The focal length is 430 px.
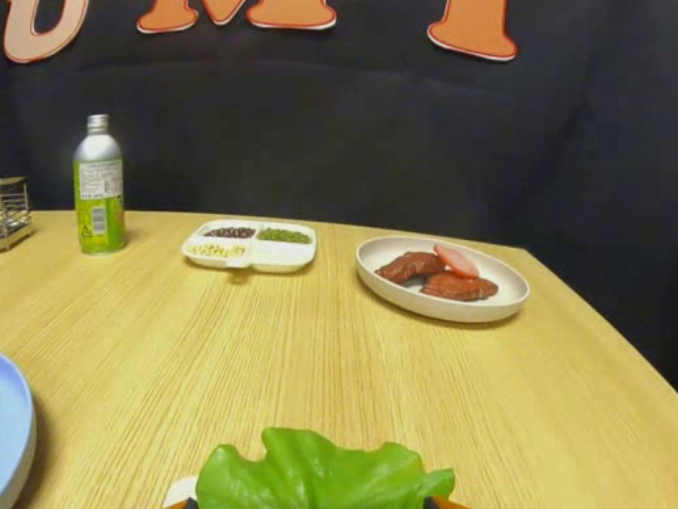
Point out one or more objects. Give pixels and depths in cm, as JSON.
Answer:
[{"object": "wooden table", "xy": [198, 357], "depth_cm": 30.9}, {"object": "white divided dish", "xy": [251, 244], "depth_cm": 53.8}, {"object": "green bottle", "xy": [100, 189], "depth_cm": 46.8}]

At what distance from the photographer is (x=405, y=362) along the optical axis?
1.068ft

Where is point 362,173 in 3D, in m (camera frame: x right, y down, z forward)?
(0.042, -0.165, 0.749)

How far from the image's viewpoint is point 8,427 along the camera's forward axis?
0.575 feet

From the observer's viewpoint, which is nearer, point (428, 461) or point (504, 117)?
point (428, 461)

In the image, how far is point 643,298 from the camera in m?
0.701

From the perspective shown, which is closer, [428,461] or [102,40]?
[428,461]

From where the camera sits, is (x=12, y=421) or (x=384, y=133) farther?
(x=384, y=133)

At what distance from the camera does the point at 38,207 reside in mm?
820

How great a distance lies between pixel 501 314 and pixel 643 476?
0.739ft

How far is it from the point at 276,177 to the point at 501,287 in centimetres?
45.4

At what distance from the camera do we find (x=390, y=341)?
35.6 cm

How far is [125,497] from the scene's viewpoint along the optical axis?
0.167 m

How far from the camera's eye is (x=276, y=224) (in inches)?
25.12

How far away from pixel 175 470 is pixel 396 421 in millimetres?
142

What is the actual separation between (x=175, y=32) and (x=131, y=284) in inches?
22.52

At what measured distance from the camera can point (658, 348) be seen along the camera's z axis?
27.56 inches

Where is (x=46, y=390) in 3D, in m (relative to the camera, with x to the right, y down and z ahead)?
(-0.209, 0.100, 0.240)
